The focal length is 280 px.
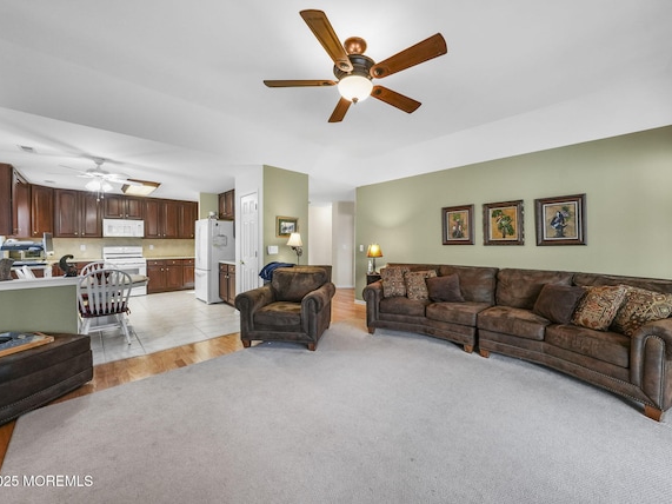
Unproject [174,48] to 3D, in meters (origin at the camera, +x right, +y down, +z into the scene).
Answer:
(-1.33, -1.69, 2.40)

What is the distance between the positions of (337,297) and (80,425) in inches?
199

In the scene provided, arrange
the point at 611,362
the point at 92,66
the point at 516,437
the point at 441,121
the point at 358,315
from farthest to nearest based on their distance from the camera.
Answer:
the point at 358,315 > the point at 441,121 > the point at 92,66 > the point at 611,362 > the point at 516,437

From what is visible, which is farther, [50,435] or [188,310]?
[188,310]

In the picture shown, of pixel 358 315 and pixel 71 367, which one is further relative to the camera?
pixel 358 315

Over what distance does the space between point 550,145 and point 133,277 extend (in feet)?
19.3

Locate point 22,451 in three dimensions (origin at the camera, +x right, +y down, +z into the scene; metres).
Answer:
(-1.88, 1.21, 1.81)

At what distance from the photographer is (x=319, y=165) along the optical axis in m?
5.04

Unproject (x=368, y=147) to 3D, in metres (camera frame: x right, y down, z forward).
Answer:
(0.57, -1.73, 4.59)

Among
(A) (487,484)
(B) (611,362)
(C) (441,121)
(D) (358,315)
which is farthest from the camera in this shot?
(D) (358,315)

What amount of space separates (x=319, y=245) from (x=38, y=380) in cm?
712

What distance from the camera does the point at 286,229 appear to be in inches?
197

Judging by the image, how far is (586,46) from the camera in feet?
7.17

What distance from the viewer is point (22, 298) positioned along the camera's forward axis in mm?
2719

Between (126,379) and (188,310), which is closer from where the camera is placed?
(126,379)

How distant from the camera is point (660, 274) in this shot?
271 cm

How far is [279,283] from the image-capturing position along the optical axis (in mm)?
3975

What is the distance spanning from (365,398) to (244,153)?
3.71 m

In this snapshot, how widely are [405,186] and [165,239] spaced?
21.9 ft

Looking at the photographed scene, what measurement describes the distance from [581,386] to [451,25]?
126 inches

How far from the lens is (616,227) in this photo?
2.96 metres

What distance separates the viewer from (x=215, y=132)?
12.2 feet

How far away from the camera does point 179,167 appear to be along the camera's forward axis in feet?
16.2
